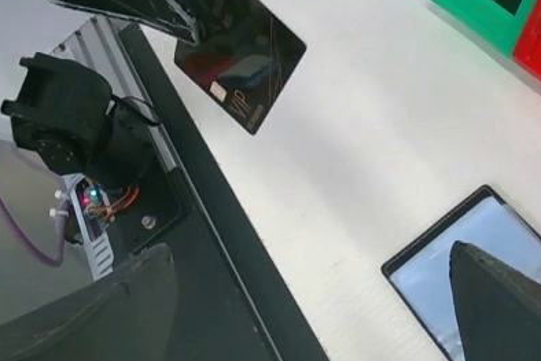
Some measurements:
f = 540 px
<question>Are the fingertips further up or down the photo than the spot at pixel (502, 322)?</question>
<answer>Up.</answer>
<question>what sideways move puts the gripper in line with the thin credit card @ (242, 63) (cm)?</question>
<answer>3.1 cm to the left.</answer>
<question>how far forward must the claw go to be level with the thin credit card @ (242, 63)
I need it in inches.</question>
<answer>Around 4.0 in.</answer>
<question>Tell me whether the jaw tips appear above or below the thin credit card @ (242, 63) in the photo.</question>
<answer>Below.</answer>
